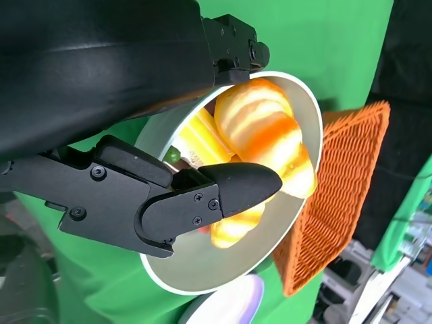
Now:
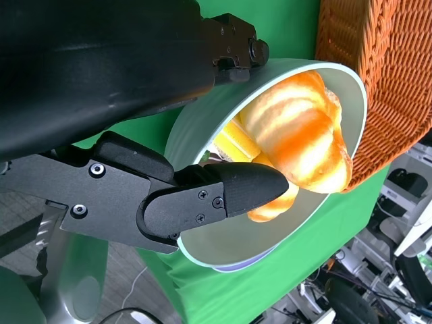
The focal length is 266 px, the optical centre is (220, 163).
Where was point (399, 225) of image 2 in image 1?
[341, 313]
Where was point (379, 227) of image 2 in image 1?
[323, 316]
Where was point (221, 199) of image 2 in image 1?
moved
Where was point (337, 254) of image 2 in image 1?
out of view
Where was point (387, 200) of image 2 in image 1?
[327, 289]
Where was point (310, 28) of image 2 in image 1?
hidden
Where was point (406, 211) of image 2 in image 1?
[344, 300]
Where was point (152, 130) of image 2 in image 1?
hidden
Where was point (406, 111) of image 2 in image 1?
[332, 225]
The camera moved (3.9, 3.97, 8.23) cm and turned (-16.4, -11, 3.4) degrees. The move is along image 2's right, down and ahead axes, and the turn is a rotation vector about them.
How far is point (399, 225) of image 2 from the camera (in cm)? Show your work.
Same point in image 1: (341, 313)
Lens distortion: small
With the camera's turn undone = (341, 313) rotated by (16.4, 11, -3.4) degrees = (398, 226)
Disparity in x = 398 - 399 = -1 px, too small to triangulate
Depth ≈ 179.5 cm
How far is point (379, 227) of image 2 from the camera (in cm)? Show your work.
Same point in image 1: (323, 316)
Lens distortion: small
With the camera's turn undone = (323, 316) rotated by (16.4, 11, -3.4) degrees = (378, 229)
Disparity in y = 229 - 227 = 2 px, too small to triangulate
Depth ≈ 186.3 cm
